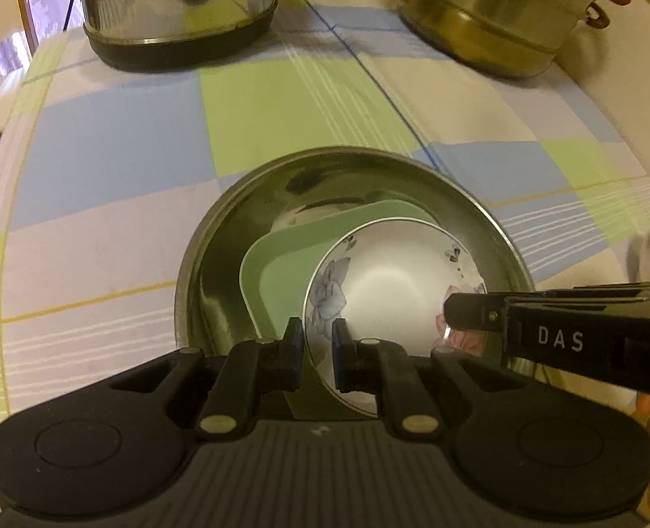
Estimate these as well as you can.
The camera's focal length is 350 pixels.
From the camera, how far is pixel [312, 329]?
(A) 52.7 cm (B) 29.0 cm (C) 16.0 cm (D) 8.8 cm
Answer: (C)
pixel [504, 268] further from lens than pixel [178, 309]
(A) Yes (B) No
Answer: (A)
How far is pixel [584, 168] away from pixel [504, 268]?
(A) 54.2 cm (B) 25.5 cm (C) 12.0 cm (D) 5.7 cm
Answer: (B)
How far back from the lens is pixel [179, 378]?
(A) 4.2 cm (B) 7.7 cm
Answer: (B)
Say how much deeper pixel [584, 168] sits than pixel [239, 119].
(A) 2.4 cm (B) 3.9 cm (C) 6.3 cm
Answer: (C)
